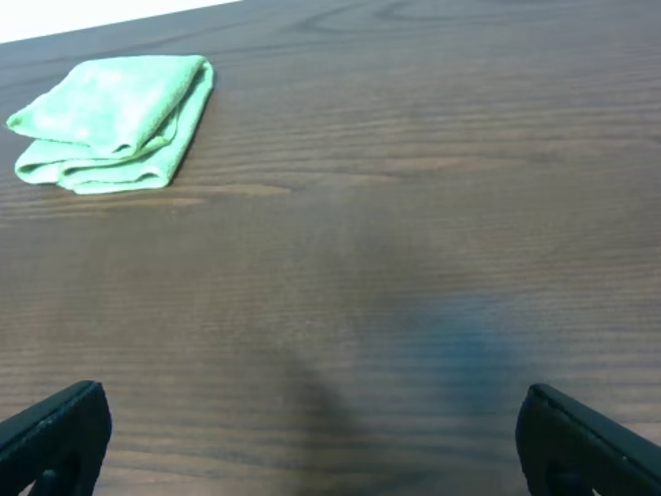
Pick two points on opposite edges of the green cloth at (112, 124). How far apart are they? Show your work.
Actual span ~ 14.5 cm
Opposite edges: (20, 134), (200, 116)
Span in pixels = sqrt((200 - 20)**2 + (134 - 116)**2) = 181 px
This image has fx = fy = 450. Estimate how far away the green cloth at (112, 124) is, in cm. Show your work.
Distance from the camera = focal length * actual span / span in pixels = 450 * 14.5 / 181 = 36.0 cm
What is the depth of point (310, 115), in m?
0.363
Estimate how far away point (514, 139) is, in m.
0.307
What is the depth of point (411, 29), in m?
0.424
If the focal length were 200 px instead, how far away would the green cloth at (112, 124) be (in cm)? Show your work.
Distance from the camera = focal length * actual span / span in pixels = 200 * 14.5 / 181 = 16.0 cm
